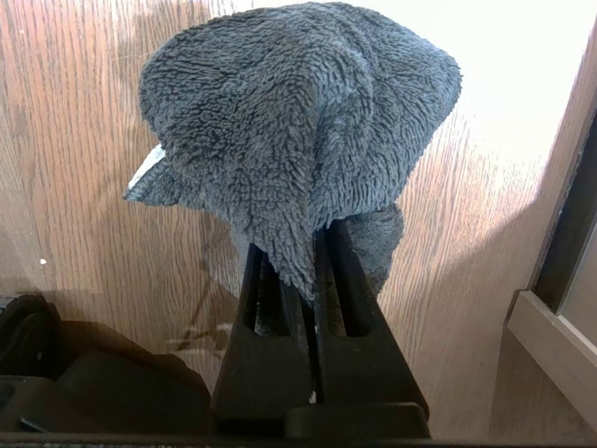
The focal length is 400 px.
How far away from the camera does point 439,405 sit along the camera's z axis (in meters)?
0.697

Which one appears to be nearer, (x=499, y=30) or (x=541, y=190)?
(x=499, y=30)

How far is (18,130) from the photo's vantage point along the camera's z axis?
0.429 m

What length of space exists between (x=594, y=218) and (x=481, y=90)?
23.5 centimetres

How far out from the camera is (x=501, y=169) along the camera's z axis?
52.6 centimetres

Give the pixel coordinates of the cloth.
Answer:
(293, 125)

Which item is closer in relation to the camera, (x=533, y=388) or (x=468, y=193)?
(x=468, y=193)

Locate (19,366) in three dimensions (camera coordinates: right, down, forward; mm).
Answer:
(-337, 173, 454)

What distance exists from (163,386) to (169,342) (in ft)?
0.202

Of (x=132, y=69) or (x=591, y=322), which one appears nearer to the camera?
(x=132, y=69)

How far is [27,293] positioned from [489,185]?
63.0 cm

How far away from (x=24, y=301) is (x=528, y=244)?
0.681m

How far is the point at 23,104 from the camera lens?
41.8 cm

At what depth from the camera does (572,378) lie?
56.0 cm

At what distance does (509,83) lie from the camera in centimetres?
48.0

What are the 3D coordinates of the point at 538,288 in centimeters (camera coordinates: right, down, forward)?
(35.5, 9.6, 62.6)

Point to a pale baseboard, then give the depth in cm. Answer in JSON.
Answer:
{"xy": [568, 349], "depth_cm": 56.4}

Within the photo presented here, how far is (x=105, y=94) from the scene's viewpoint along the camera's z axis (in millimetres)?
421

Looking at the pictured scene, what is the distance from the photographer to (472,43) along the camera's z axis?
0.450 meters
